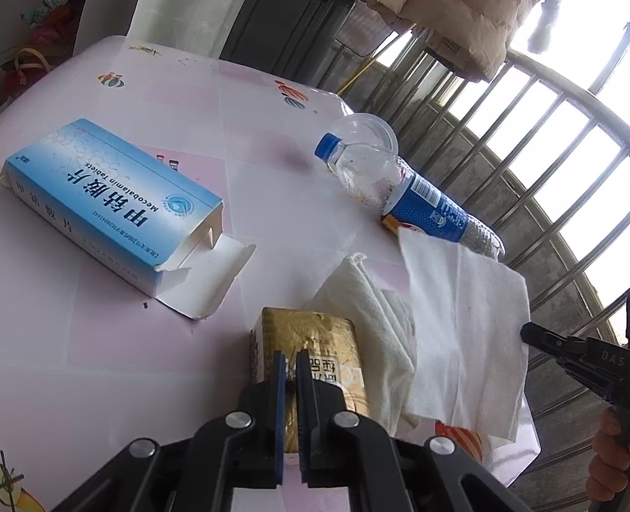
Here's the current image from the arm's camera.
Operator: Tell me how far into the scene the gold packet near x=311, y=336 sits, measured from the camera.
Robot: Roughly 144 mm.
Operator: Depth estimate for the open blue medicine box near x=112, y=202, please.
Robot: Roughly 128 mm.
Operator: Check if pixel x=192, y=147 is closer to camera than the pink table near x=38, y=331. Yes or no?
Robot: No.
